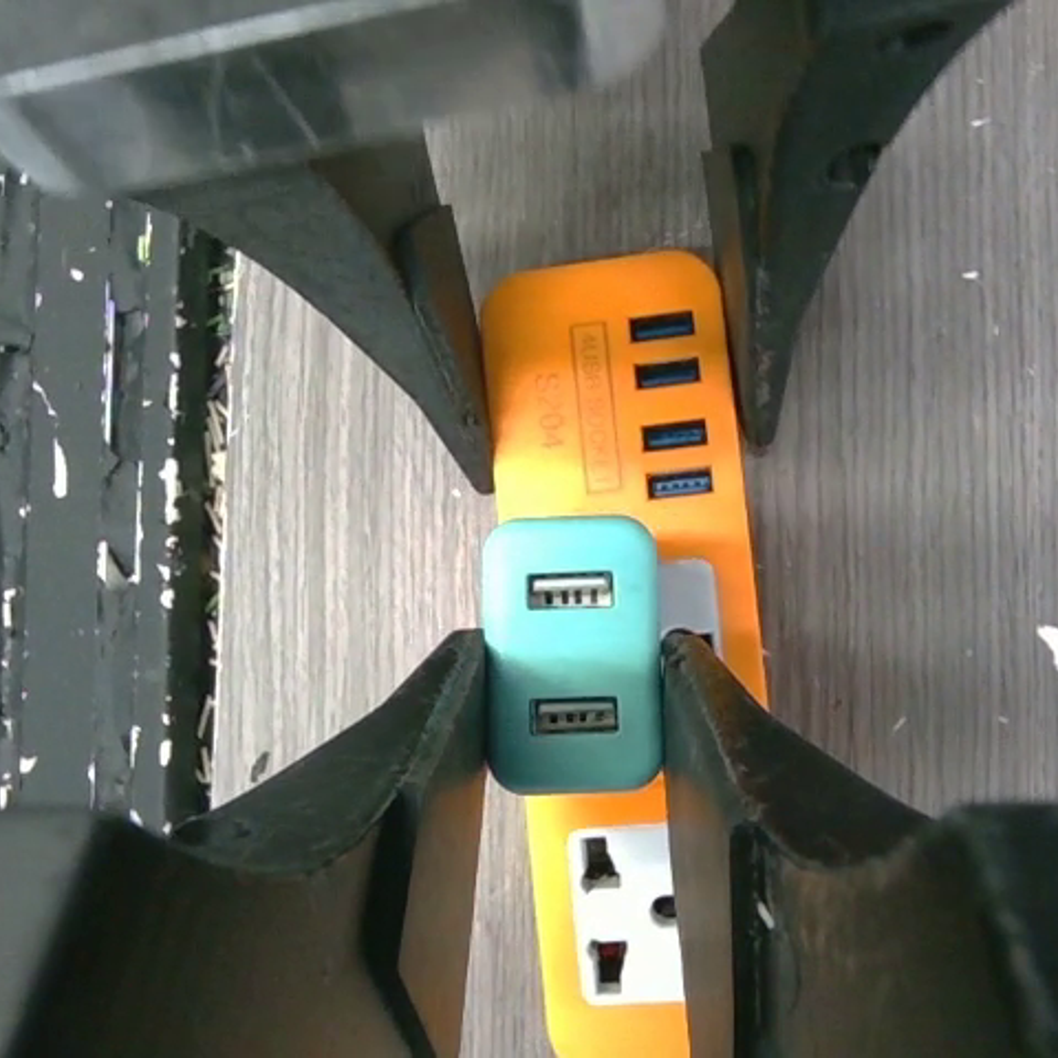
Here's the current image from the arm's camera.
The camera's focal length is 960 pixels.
Q1. Is the teal USB plug skinnier than 0.5 inches? Reply YES or NO.
A1. NO.

Q2. the move from the teal USB plug at (567, 567) to the power strip at (600, 329) in camera left/right, up/down, forward/back?
A2. 0.2 inches to the right, 1.8 inches up, 2.0 inches forward.

